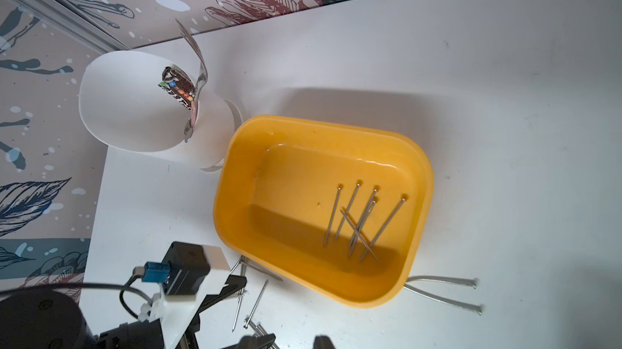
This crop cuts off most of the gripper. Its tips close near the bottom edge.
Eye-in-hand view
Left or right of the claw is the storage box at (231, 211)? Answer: My answer: left.
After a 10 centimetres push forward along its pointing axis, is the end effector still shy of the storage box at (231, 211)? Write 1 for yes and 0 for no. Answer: 1
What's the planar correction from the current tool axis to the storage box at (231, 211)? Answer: Shift 7.5 centimetres left and 7.4 centimetres down.
